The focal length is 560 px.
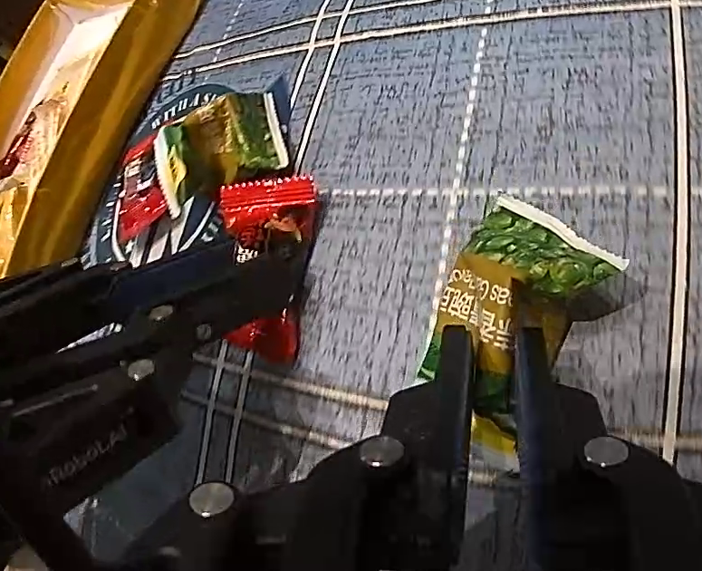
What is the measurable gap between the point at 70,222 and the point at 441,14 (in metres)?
0.221

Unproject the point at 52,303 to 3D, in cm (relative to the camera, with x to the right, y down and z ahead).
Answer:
(-9.9, 0.9, 16.6)

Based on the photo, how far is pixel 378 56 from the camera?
0.208 meters

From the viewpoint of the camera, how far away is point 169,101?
0.286 meters

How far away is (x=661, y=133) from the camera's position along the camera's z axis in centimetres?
13.9

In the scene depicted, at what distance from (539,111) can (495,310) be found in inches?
3.00

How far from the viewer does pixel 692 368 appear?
119 millimetres

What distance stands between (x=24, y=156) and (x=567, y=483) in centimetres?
39.4

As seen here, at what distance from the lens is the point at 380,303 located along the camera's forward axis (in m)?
0.176

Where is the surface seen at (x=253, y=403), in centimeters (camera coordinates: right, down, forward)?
(-3.6, 4.2, 19.4)

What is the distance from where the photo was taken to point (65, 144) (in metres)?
0.266

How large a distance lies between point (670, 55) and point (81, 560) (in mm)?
192

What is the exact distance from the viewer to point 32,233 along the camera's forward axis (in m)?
0.264

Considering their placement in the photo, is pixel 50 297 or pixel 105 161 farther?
pixel 105 161

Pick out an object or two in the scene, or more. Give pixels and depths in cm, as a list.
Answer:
- green garlic pea packet [513, 300]: 12.5 cm

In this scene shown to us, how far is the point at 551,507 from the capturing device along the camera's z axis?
7.2 cm

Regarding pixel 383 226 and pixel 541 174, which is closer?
pixel 541 174
